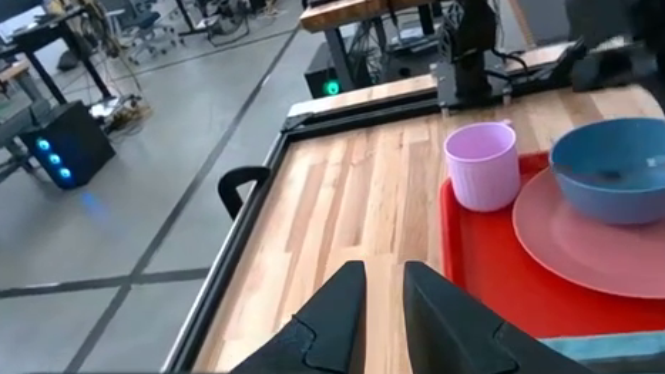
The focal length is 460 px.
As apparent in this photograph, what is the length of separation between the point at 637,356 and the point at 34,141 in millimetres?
3694

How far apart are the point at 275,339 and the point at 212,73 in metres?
5.106

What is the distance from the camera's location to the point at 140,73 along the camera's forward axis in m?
5.565

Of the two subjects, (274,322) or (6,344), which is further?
(6,344)

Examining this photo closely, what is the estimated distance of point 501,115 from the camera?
2.565ft

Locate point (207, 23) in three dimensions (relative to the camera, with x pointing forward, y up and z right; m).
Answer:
(5.995, 2.081, -1.590)

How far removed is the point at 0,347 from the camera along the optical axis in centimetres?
217.5

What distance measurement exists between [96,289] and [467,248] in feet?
7.464

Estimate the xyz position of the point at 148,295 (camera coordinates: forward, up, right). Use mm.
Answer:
(2136, -502, -848)

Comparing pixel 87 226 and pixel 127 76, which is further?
pixel 127 76

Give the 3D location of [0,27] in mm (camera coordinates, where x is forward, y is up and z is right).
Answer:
(3636, 1220, -2542)

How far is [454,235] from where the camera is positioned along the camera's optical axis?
1.853ft

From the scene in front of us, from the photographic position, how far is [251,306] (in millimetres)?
594

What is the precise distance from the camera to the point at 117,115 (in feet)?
14.009

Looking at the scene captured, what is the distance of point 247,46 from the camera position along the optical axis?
205.73 inches

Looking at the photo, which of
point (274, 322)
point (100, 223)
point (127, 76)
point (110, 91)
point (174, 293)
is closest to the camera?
point (274, 322)

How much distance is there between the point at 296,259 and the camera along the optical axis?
25.25 inches

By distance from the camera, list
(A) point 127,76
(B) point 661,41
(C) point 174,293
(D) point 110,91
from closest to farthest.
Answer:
(B) point 661,41, (C) point 174,293, (D) point 110,91, (A) point 127,76

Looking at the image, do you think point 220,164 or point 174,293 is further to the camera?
point 220,164

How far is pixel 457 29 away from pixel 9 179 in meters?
4.296

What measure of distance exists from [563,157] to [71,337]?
2.218 meters

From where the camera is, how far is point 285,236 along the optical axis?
694mm

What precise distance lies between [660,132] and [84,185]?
3.685 meters
